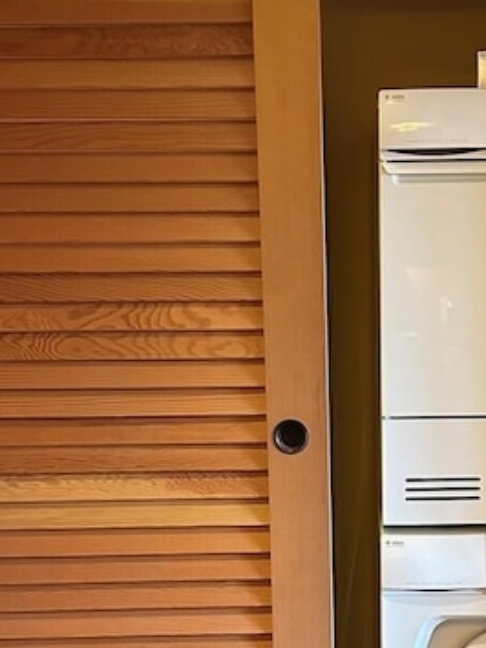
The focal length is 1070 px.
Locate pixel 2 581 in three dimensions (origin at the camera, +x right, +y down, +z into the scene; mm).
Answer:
(-391, 424, 1782)

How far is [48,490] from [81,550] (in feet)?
0.37

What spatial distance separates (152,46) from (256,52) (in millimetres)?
159

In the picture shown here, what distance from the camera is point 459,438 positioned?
5.84ft

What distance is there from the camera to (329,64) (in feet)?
7.58

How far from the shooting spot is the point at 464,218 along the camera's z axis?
5.71ft

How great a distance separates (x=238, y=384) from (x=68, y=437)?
0.29 m

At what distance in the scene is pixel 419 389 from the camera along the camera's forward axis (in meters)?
1.78

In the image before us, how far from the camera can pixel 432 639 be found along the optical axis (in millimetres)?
1848

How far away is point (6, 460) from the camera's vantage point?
1.77m

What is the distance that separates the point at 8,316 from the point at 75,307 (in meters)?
0.11

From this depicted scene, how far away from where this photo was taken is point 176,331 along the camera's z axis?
1.73 metres

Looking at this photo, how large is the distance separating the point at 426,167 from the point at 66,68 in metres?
0.58

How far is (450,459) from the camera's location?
5.86 feet

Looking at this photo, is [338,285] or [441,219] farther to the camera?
[338,285]

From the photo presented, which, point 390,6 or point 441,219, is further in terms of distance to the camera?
point 390,6

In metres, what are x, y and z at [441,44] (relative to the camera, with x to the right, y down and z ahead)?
(0.42, -0.59, 2.28)

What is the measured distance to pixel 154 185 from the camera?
1.71m

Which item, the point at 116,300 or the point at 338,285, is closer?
the point at 116,300

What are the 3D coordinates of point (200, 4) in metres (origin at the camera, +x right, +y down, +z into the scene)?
(-0.06, -0.48, 1.68)

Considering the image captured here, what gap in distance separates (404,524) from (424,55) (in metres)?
1.03
